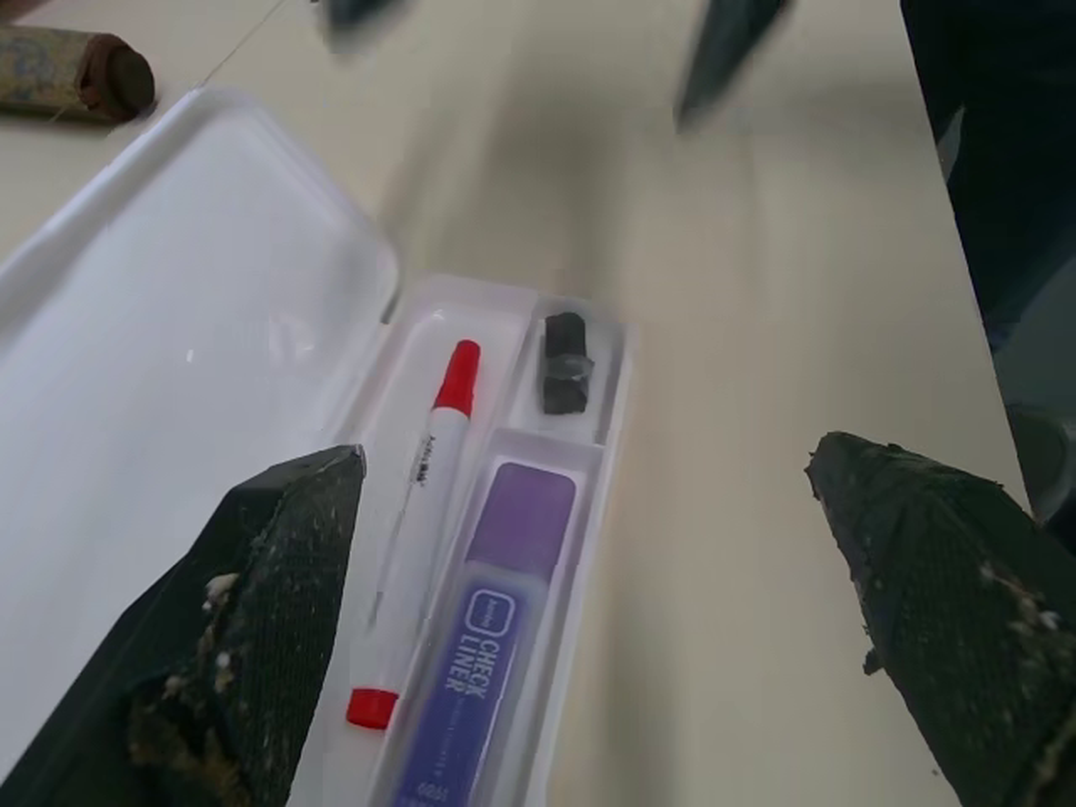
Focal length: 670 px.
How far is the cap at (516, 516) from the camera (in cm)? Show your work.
Physical size: about 2.5 cm
Opposite edges: (485, 508), (566, 531)
Size in pixels = sqrt((566 - 485)^2 + (531 - 508)^2) = 84 px
Distance = focal length * physical size / size in pixels = 670 * 2.5 / 84 = 19.9 cm
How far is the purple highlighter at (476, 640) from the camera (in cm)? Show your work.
Physical size: about 2.4 cm
Opposite edges: (440, 630), (529, 655)
Size in pixels = sqrt((529 - 440)^2 + (655 - 630)^2) = 92 px
Distance = focal length * physical size / size in pixels = 670 * 2.4 / 92 = 17.5 cm
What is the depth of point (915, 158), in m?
0.326
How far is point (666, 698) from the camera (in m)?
0.182
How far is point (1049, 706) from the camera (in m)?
0.058
